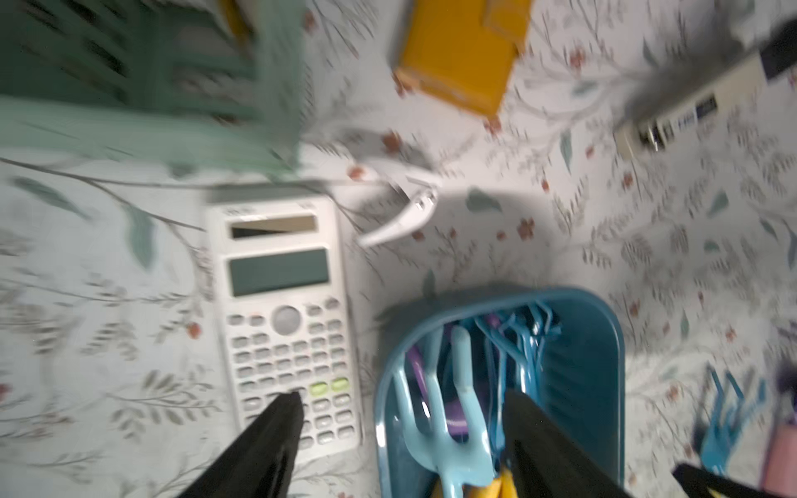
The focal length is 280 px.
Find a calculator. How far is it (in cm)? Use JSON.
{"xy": [286, 334], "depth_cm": 17.7}
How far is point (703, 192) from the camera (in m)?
0.26
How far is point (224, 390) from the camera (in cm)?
18.7
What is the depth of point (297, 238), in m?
0.17
